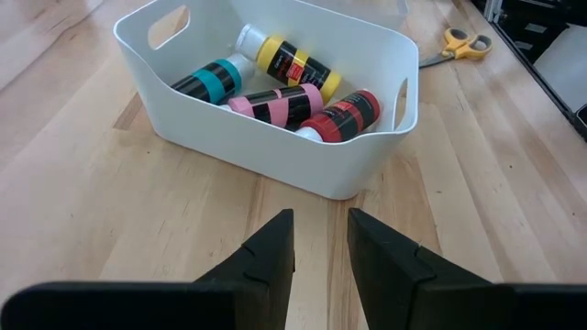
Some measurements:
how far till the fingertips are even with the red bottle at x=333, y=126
Roughly 12.3 cm

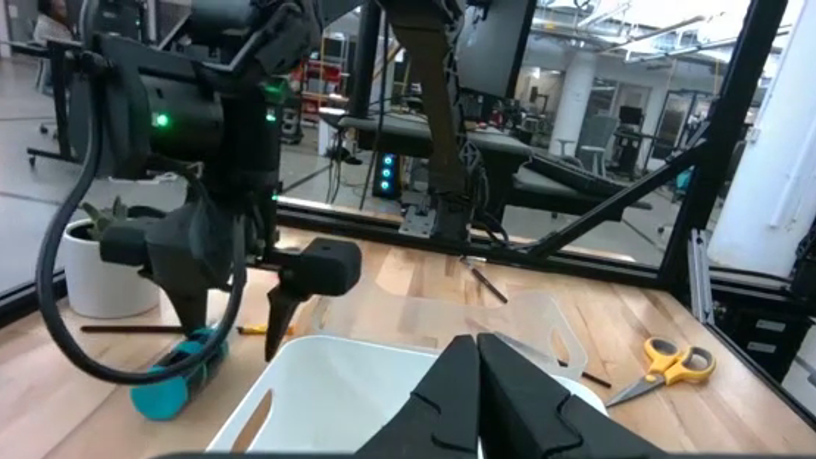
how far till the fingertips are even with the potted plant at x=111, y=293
Roughly 29.2 cm

